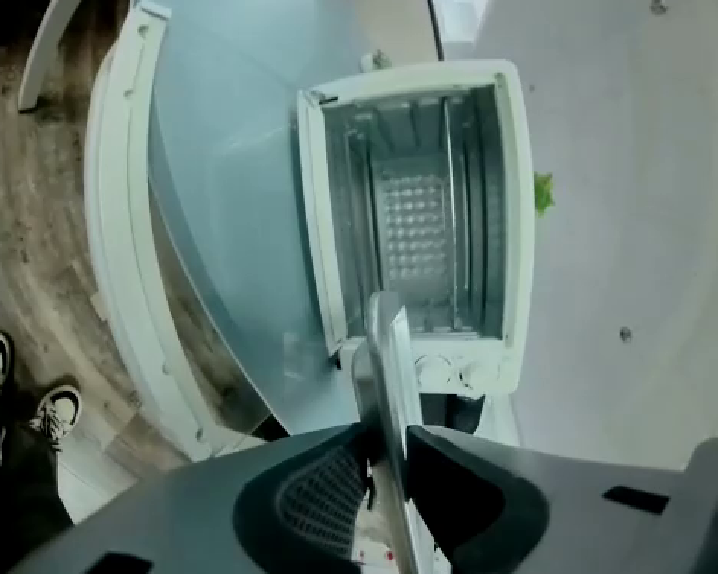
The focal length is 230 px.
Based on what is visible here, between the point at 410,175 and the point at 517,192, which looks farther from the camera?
the point at 410,175

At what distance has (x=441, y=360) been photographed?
0.268 m

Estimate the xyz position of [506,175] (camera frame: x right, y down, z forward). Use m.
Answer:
(0.158, -0.127, 0.213)

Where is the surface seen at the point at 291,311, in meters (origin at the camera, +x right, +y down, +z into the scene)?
(-0.075, 0.026, 0.250)

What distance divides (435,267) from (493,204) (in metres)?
0.239

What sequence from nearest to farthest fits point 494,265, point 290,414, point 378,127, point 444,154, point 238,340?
point 238,340 → point 290,414 → point 494,265 → point 378,127 → point 444,154

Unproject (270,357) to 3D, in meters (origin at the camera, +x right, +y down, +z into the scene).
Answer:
(-0.089, 0.068, 0.217)

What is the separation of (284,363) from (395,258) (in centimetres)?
35.8

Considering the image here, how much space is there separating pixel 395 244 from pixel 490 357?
0.329m

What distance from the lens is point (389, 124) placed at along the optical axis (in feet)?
1.024

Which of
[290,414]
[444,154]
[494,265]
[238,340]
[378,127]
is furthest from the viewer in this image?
[444,154]

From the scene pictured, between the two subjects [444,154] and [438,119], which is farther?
[444,154]

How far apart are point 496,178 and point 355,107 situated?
198 millimetres

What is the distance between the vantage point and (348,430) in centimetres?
8.5

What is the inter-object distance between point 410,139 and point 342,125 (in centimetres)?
13.1

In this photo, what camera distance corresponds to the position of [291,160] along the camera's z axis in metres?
0.246

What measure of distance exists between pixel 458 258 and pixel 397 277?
0.470ft

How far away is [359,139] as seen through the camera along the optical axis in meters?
0.365

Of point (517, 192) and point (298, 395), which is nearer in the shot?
point (517, 192)

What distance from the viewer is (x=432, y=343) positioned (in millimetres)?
274

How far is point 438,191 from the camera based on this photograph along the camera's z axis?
45.9cm

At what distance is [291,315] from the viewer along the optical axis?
250 millimetres

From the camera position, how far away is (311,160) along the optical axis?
253 mm
